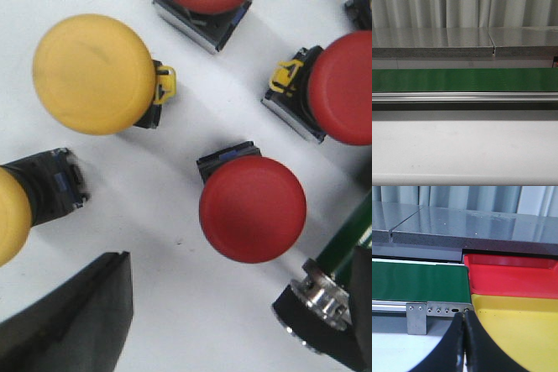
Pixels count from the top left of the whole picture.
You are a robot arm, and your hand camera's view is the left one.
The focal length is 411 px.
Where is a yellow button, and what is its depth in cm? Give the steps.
Pixel: (92, 73)
Endpoints: (60, 123), (140, 38)
Size in pixels = sqrt((140 - 60)**2 + (123 - 38)**2) = 117 px
Actual size ~ 3.8 cm
Distance from the camera = focal length * actual size / size in pixels = 411 * 3.8 / 117 = 13.3 cm
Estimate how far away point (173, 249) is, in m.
0.218
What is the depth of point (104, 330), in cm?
9.4
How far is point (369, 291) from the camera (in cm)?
10.9
